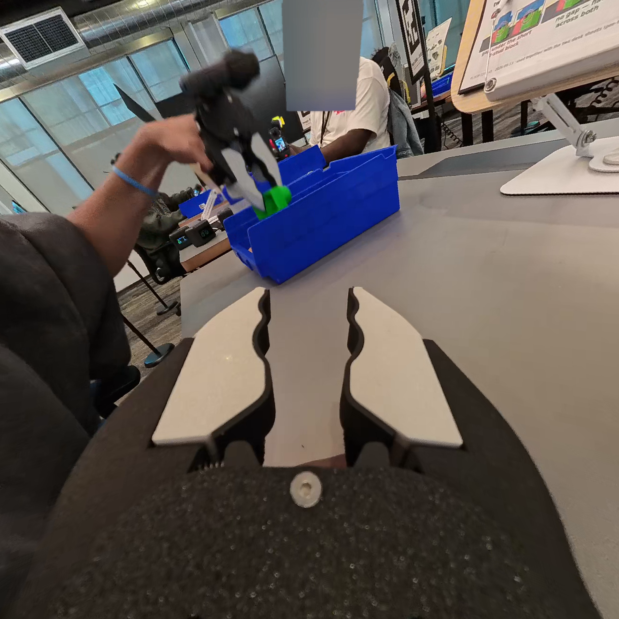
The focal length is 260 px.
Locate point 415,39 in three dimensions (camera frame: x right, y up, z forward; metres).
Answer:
(0.395, 1.004, 0.967)

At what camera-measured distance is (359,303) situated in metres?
0.111

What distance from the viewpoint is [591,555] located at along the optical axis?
101 mm

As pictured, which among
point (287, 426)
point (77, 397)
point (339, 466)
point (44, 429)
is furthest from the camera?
point (77, 397)

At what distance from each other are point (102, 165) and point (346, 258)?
17.538ft

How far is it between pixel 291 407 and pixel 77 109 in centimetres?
563.1

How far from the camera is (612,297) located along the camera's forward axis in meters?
0.182

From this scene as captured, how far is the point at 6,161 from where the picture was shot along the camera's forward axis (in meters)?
3.609

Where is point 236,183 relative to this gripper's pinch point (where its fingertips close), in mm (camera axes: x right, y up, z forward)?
(-102, 167, 222)

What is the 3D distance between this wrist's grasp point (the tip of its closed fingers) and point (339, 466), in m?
0.113

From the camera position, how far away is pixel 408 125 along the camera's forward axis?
1.241 metres

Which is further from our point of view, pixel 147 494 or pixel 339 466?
pixel 339 466

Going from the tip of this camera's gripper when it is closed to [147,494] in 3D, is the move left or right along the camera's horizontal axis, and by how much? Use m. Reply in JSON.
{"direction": "left", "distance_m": 0.031}

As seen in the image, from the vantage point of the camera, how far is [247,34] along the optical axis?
4.090 meters

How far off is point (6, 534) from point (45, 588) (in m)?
0.258

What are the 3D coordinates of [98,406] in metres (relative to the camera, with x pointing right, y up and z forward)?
(-0.319, -0.146, 0.392)

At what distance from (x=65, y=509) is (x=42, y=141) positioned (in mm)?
5761

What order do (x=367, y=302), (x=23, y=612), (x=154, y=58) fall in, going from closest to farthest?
(x=23, y=612), (x=367, y=302), (x=154, y=58)

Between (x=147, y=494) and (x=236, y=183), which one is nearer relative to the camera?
(x=147, y=494)

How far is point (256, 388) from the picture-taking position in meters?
0.074

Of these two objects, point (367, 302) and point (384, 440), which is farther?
point (367, 302)

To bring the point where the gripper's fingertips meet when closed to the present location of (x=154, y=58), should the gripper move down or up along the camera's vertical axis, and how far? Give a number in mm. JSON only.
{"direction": "up", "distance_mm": 3700}

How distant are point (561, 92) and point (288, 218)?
2.966m

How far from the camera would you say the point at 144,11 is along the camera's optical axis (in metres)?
3.084

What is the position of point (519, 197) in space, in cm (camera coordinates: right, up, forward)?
(27.6, 14.8, 34.2)

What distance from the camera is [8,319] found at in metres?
0.268

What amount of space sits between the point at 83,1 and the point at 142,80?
854mm
